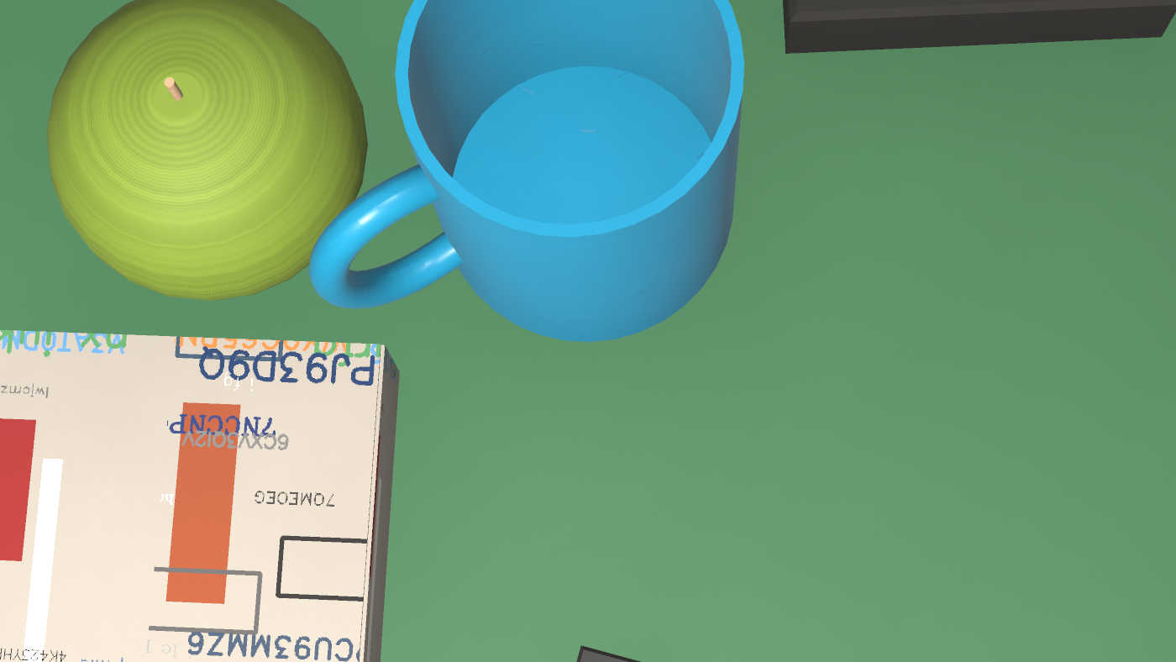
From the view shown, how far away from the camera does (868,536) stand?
623 millimetres

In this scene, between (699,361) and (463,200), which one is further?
(699,361)

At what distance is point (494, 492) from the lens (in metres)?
0.629

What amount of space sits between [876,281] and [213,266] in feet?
0.594

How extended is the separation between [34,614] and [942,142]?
0.276 meters

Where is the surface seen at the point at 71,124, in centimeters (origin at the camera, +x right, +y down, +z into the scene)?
(-13.1, -5.2, 58.7)

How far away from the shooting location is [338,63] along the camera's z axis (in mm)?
606

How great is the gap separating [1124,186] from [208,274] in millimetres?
251

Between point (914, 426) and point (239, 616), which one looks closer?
point (239, 616)

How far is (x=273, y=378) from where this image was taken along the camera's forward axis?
0.604 meters

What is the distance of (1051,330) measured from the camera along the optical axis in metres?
0.634

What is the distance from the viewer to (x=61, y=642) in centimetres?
59.1

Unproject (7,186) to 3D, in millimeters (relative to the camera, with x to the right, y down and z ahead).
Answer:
(-164, -41, 655)

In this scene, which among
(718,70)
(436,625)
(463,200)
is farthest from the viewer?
(436,625)

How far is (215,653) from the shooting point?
0.588 meters

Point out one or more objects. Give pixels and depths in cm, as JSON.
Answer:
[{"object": "mug", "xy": [557, 155], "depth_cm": 64.6}]

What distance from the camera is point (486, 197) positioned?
64.4cm

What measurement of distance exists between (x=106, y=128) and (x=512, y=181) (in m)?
0.119
